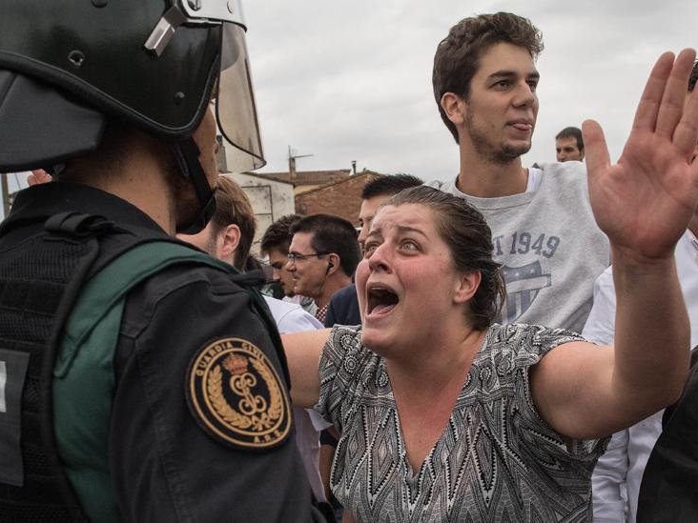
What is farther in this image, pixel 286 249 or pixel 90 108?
pixel 286 249

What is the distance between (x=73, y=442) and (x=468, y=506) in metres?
1.35

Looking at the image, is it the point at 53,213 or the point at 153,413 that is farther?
the point at 53,213

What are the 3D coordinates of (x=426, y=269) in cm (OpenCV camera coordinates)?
(26, 3, 262)

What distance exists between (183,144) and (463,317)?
142 cm

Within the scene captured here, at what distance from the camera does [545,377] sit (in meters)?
2.20

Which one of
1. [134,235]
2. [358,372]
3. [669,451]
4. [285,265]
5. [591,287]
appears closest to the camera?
[134,235]

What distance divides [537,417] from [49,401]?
145 cm

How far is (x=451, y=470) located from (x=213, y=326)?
1.32m

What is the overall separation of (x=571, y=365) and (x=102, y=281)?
1.36 metres

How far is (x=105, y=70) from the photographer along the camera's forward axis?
1375mm

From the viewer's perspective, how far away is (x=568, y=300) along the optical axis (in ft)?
10.5

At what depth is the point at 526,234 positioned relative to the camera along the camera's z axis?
3.38m

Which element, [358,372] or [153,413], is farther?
[358,372]

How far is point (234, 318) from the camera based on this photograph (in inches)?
46.7

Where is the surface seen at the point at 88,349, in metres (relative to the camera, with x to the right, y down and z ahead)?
(-0.38, 0.13, 1.15)

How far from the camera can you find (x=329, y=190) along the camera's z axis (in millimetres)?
32749

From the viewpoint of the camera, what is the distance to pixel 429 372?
254 cm

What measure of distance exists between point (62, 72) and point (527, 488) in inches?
64.2

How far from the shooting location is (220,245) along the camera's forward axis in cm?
389

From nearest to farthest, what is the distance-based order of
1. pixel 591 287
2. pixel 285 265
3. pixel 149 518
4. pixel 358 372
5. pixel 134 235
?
1. pixel 149 518
2. pixel 134 235
3. pixel 358 372
4. pixel 591 287
5. pixel 285 265

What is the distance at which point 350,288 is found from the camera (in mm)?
4826

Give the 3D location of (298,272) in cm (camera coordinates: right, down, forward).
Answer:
(-36, 8, 573)
